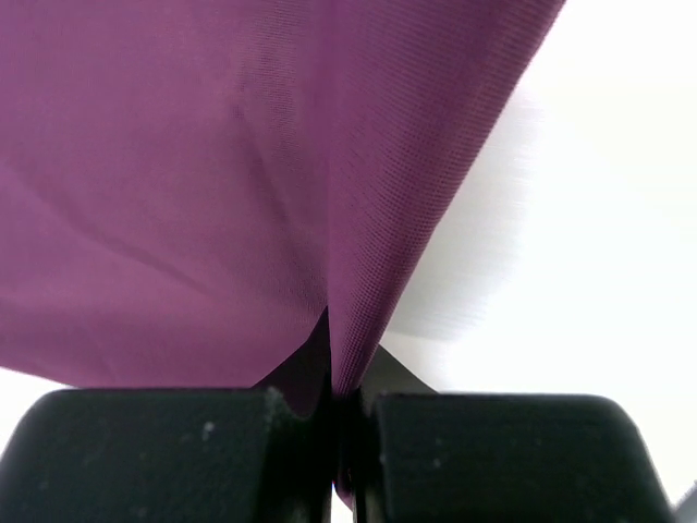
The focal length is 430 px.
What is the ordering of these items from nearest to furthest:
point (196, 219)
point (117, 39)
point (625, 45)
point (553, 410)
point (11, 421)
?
1. point (553, 410)
2. point (625, 45)
3. point (117, 39)
4. point (196, 219)
5. point (11, 421)

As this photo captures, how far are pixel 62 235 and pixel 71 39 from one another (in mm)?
78

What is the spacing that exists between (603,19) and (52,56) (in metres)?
0.143

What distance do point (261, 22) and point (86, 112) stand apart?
0.065 metres

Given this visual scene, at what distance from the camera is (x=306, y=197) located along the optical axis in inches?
5.12

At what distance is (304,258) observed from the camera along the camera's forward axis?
14.0cm

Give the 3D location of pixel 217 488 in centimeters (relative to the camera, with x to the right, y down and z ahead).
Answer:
(-0.9, 1.6, 3.0)

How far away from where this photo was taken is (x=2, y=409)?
276 mm

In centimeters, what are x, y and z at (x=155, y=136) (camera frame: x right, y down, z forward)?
(-5.9, -3.9, 13.0)

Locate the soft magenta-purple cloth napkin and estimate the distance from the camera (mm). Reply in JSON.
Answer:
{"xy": [196, 163], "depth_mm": 132}

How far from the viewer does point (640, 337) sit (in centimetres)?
12.4

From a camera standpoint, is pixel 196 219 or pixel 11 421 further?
pixel 11 421

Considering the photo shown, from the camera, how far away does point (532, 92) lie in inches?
3.93

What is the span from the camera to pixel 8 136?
142 millimetres

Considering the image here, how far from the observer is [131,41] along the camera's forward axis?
0.379 ft

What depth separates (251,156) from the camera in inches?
5.00

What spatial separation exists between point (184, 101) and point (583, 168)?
0.356ft

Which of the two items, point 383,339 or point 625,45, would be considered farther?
point 383,339
